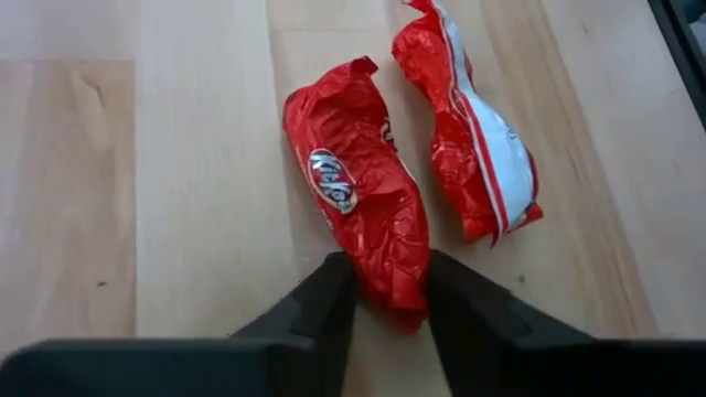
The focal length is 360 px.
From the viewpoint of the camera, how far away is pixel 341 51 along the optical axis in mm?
129

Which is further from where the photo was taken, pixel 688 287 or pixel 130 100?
pixel 688 287

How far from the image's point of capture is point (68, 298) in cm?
9.1

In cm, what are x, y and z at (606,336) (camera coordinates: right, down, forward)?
(8.5, 4.6, 12.0)

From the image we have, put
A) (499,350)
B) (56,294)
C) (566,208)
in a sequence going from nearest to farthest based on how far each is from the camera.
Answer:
(499,350) < (56,294) < (566,208)

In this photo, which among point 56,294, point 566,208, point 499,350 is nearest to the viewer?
point 499,350

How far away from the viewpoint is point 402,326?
0.328 ft

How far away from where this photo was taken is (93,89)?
0.107m

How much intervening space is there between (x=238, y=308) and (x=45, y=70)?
0.091 m

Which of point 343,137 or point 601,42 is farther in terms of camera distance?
point 601,42

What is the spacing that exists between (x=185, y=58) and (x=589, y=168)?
0.500 ft

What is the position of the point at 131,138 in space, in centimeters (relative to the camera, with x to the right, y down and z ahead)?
(-6.7, -1.9, 10.5)

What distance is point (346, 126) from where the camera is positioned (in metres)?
0.098

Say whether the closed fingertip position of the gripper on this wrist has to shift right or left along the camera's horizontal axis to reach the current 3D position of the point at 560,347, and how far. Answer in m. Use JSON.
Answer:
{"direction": "right", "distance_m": 0.016}

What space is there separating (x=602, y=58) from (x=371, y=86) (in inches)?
4.86

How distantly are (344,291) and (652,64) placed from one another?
0.596 ft

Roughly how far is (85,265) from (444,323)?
0.309ft

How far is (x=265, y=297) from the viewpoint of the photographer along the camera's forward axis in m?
0.101

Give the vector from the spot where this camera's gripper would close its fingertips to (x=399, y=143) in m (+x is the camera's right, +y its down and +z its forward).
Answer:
(0.005, -0.039, 0.014)

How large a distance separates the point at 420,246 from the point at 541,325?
1.43 inches

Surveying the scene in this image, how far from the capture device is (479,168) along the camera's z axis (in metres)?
0.101

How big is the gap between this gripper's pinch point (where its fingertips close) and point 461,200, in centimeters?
2.9

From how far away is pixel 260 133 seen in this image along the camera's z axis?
0.374 feet

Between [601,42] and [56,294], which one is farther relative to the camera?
[601,42]

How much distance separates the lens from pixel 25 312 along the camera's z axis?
88 millimetres

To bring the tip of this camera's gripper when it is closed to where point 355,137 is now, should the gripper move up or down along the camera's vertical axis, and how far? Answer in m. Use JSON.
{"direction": "up", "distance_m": 0.037}

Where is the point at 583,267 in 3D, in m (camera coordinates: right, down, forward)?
(0.080, 0.023, 0.126)
